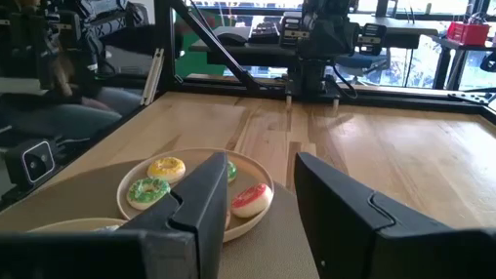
[request] How far is it from the fingertips to the green donut at [148, 188]? Give it in centimetres. Just the number.
[reply] 29.7
[request] I need to know whether the pink-iced donut at [251, 202] is less than 50 centimetres from the hand's fingertips. Answer yes or no.
[reply] Yes.
